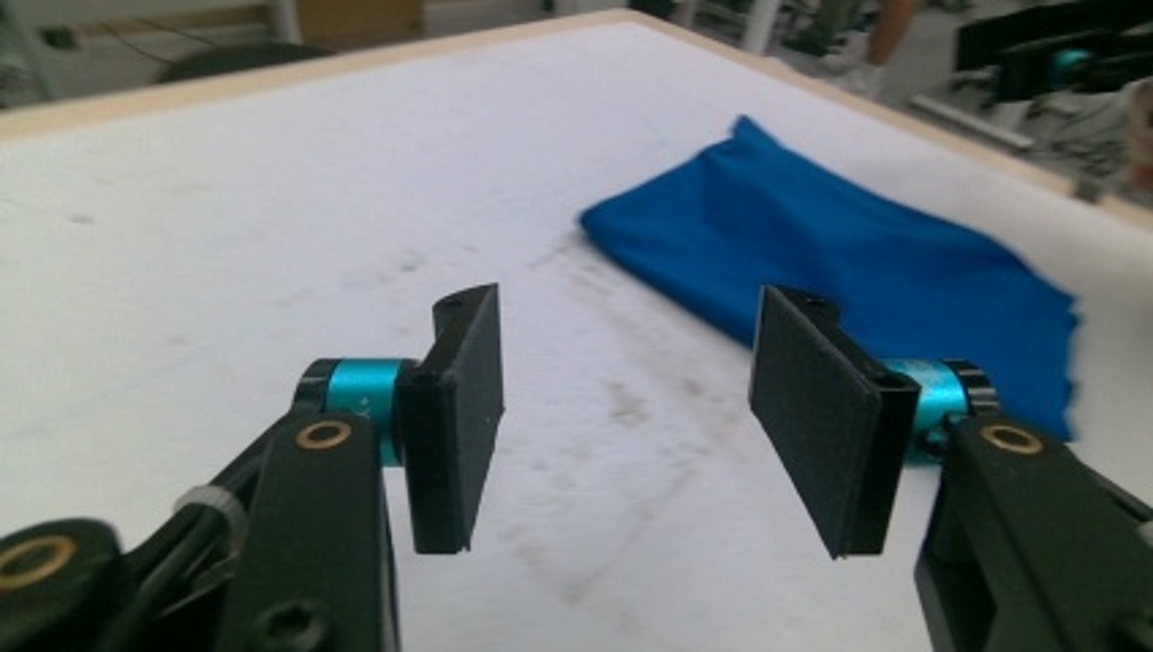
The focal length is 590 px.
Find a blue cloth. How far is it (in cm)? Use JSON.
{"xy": [746, 221], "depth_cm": 33.6}
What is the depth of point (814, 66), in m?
2.590
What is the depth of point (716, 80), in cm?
51.9
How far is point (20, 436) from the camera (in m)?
0.186
